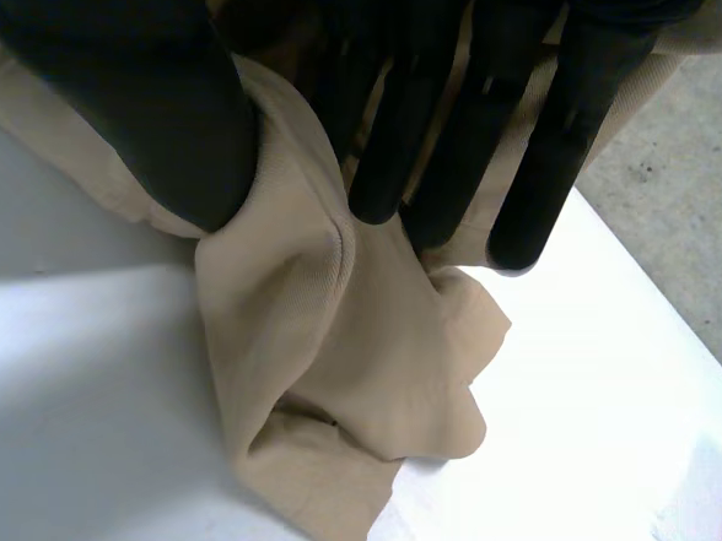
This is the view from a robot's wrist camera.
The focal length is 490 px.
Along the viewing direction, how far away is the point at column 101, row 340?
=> approximately 15.2 cm
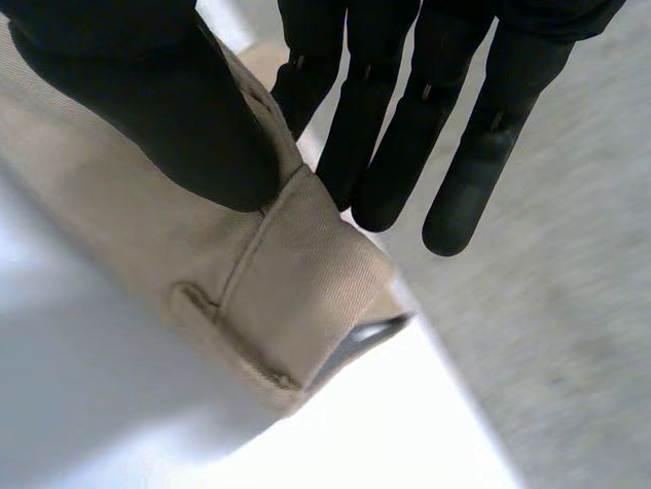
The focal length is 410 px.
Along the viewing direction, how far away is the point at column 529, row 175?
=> approximately 49.7 cm
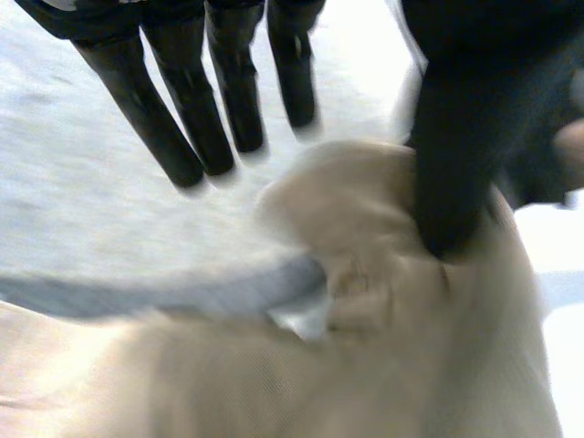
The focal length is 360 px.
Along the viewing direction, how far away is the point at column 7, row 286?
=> approximately 48.6 cm
